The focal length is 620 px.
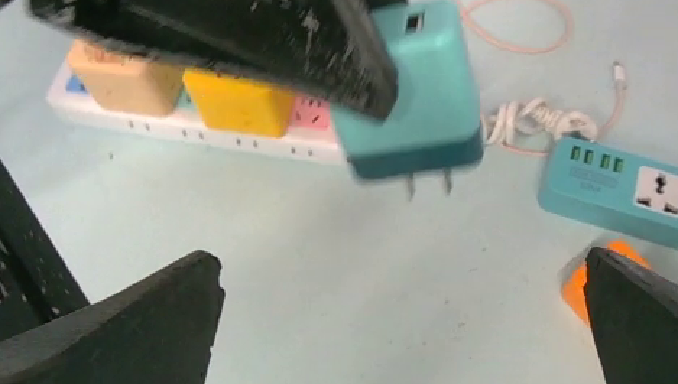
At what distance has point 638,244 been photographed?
16.97 inches

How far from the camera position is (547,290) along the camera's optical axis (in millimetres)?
422

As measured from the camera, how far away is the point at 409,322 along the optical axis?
16.51 inches

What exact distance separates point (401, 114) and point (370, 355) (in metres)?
0.273

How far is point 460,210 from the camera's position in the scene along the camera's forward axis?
17.86 inches

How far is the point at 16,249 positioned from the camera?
471 mm

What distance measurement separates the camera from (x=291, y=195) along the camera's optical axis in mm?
469

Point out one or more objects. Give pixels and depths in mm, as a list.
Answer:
- plug (415, 96): 167 mm
- white power strip (271, 146): 472 mm

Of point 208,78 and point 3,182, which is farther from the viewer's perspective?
point 3,182

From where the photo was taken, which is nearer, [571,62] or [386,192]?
[386,192]

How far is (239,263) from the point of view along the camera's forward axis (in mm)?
447

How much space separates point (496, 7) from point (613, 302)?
0.463 m

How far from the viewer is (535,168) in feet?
1.526

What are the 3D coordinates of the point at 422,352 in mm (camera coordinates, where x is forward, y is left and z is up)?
(409, -57, -107)

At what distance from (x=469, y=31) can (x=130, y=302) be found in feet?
1.550

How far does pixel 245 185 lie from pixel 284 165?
3.3 cm

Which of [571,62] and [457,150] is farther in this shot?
[571,62]

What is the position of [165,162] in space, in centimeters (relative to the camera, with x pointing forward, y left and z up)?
(48.9, 13.0, 2.2)
